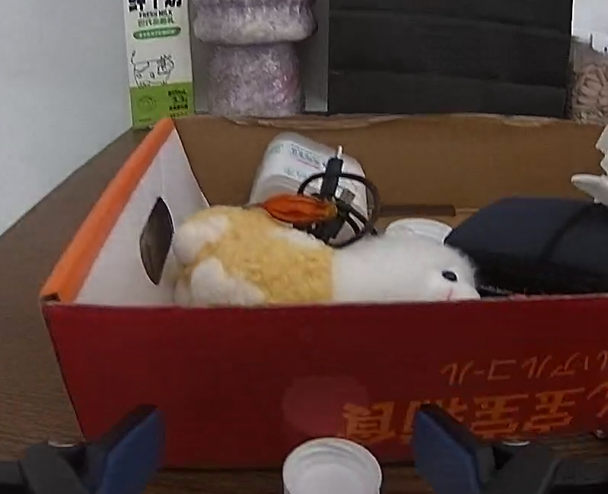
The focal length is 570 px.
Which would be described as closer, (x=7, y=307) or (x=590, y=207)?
(x=590, y=207)

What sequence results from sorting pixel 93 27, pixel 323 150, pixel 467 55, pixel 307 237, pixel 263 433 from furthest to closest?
pixel 93 27 → pixel 467 55 → pixel 323 150 → pixel 307 237 → pixel 263 433

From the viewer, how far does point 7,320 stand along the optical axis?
276mm

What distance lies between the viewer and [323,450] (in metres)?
0.17

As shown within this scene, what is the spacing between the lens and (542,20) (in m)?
0.52

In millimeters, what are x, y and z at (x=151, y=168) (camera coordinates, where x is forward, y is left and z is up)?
(287, 79, 41)

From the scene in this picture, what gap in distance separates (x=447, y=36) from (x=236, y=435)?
494mm

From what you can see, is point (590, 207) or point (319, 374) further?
point (590, 207)

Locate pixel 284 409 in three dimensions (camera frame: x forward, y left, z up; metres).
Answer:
(0.172, 0.006, -0.050)

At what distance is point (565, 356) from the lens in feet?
0.55

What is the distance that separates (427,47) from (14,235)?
428 mm

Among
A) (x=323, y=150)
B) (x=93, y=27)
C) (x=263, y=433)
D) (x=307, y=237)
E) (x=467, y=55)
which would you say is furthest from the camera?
(x=93, y=27)

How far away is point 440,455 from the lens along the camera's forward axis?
0.11 metres

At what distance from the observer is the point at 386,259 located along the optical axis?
225 mm

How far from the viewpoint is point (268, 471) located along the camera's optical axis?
0.622 ft

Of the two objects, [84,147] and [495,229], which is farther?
[84,147]

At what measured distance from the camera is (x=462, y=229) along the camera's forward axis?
11.34 inches

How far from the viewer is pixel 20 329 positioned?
0.27 m

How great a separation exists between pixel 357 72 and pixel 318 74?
9.2 centimetres

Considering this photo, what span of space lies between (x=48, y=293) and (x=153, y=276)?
0.301 feet

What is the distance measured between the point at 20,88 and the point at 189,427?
71.5 centimetres

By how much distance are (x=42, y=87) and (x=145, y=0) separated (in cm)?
24.8

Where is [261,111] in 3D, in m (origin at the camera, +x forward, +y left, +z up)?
(0.599, 0.045, 0.146)
